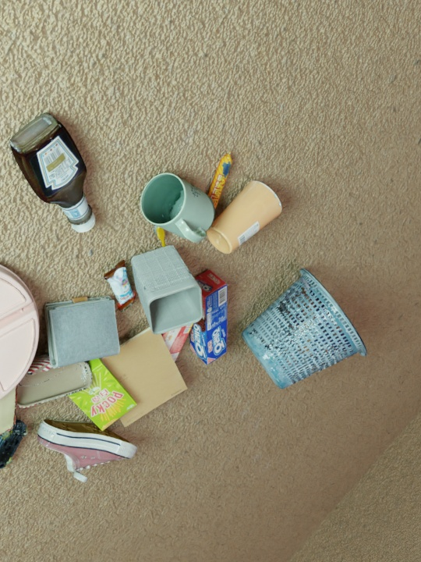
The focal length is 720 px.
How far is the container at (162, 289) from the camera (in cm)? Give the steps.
Edges: (154, 249), (178, 328)
Actual span: about 13.7 cm
Span in pixels = sqrt((178 - 154)^2 + (328 - 249)^2) = 83 px
Distance from the camera = focal length * actual span / span in pixels = 720 * 13.7 / 83 = 118.8 cm
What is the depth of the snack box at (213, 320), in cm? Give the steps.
Edges: (211, 270), (207, 364)
Actual span: about 18.3 cm
Span in pixels = sqrt((211 - 207)^2 + (364 - 270)^2) = 94 px
Distance from the camera = focal length * actual span / span in pixels = 720 * 18.3 / 94 = 140.2 cm
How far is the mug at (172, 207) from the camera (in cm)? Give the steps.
Edges: (143, 189), (211, 224)
Actual span: about 12.0 cm
Span in pixels = sqrt((211 - 143)^2 + (224 - 189)^2) = 76 px
Distance from the camera = focal length * actual span / span in pixels = 720 * 12.0 / 76 = 113.7 cm
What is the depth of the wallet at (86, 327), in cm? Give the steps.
Edges: (47, 335), (117, 327)
Actual span: about 11.5 cm
Span in pixels = sqrt((117 - 47)^2 + (335 - 327)^2) = 70 px
Distance from the camera = focal length * actual span / span in pixels = 720 * 11.5 / 70 = 118.3 cm
